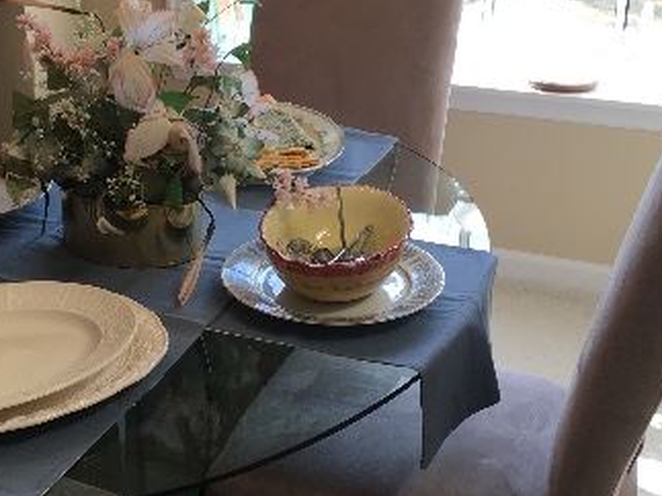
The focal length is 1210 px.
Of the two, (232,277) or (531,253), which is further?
(531,253)

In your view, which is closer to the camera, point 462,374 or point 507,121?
point 462,374

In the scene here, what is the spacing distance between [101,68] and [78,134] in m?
0.10

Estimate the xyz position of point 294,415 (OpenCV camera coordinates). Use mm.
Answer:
(-45, 200, 1453)

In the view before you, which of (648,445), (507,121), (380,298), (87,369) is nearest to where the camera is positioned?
(87,369)

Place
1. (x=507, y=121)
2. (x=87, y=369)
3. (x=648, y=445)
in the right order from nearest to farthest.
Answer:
(x=87, y=369) < (x=648, y=445) < (x=507, y=121)

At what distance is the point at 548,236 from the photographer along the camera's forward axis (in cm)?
342

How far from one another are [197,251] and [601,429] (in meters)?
0.60

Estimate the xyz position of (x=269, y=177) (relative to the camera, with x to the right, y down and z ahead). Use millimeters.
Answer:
(-101, -115, 1981)

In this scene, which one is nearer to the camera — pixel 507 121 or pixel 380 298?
pixel 380 298

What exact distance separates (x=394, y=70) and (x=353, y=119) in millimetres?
136

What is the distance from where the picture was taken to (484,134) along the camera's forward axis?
3.40m

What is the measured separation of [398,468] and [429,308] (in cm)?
24

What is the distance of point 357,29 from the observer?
100 inches

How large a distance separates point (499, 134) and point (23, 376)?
215 cm

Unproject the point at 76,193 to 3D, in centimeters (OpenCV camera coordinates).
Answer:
(-36, -8, 169)

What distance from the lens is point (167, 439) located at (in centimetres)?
139

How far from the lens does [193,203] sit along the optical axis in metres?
1.70

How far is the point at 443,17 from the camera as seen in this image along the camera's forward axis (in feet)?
8.15

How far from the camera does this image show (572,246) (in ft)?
11.2

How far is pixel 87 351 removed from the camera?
1.49 metres

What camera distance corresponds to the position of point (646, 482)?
8.39 ft

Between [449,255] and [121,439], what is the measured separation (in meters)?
0.64
